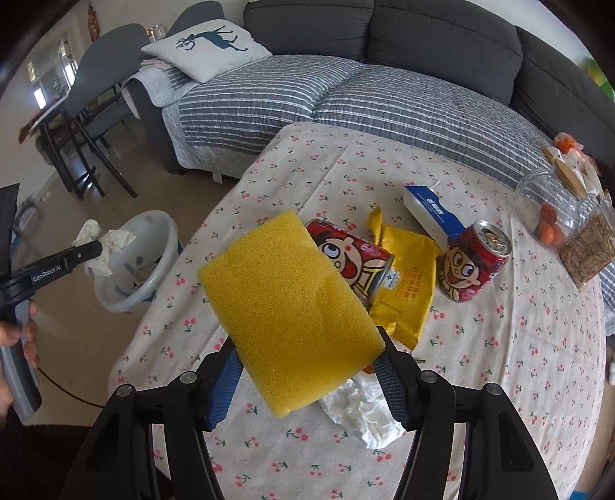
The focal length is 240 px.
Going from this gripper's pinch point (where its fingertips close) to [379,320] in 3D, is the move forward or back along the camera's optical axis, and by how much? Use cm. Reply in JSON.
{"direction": "forward", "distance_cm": 8.4}

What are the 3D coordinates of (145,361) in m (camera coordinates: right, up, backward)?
(-0.189, -0.104, -0.211)

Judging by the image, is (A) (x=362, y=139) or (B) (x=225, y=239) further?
(A) (x=362, y=139)

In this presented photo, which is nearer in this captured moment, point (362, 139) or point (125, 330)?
point (362, 139)

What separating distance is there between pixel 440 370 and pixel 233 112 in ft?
2.159

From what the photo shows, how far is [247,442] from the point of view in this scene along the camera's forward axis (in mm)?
169

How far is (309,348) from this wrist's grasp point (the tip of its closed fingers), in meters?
0.033

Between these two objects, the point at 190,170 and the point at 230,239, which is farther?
the point at 190,170

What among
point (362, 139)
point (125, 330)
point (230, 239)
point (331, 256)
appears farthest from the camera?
point (125, 330)

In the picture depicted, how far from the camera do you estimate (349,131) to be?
0.385m

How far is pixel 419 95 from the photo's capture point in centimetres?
39.0

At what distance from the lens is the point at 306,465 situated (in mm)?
157

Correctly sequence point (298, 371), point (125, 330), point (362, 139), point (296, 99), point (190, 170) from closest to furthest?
1. point (298, 371)
2. point (362, 139)
3. point (296, 99)
4. point (125, 330)
5. point (190, 170)

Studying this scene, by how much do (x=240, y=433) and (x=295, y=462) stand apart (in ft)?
0.186

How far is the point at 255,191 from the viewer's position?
0.325m

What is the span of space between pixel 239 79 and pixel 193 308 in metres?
0.637

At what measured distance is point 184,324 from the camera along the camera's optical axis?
0.748 ft

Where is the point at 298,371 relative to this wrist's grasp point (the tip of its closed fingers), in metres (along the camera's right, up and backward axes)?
(-0.005, -0.006, 0.035)

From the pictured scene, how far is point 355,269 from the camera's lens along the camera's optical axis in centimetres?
20.0

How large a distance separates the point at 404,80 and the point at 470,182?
43.3cm

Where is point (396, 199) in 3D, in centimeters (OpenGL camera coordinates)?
(12.0, 9.8, -30.0)

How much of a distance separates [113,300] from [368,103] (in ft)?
1.997

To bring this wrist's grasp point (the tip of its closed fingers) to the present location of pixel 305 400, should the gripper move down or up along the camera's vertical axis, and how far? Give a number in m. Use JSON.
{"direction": "down", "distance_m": 0.020}

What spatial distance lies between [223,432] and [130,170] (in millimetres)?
1477

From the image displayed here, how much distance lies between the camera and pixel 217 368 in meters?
0.080

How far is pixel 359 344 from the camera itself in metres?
0.096

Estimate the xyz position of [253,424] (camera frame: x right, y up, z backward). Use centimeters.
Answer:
(-5.0, -13.9, -17.8)
